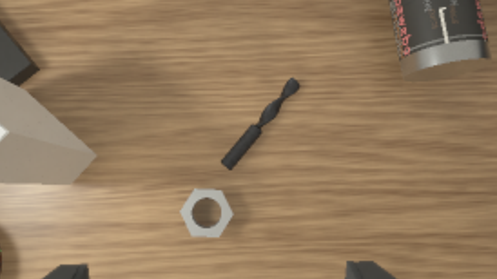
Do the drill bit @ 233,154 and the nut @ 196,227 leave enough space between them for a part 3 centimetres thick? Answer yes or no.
no
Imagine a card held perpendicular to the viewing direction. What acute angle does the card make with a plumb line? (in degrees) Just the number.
83
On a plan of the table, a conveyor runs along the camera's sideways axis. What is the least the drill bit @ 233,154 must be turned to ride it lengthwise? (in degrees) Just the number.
50
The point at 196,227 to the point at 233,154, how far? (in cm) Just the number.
7
